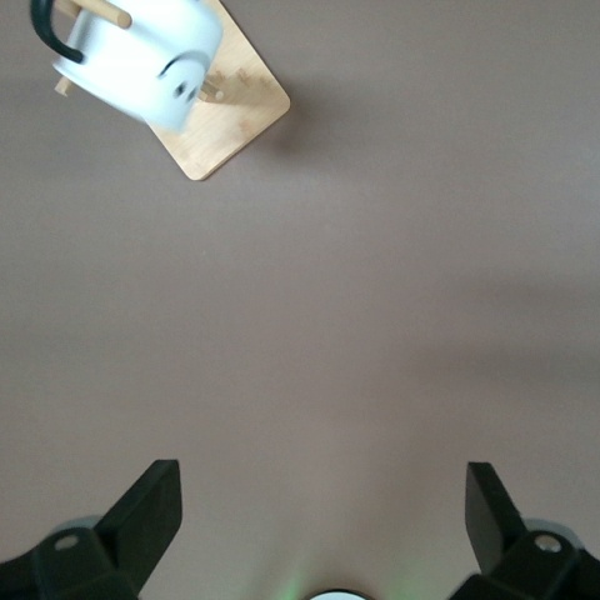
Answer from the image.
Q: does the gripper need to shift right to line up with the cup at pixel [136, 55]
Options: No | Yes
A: No
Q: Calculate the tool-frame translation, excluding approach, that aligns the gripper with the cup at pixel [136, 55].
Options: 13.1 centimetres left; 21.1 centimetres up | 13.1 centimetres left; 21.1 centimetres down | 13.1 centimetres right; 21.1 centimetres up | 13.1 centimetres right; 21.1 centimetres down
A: 13.1 centimetres left; 21.1 centimetres up
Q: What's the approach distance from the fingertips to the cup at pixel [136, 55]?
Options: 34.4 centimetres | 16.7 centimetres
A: 16.7 centimetres
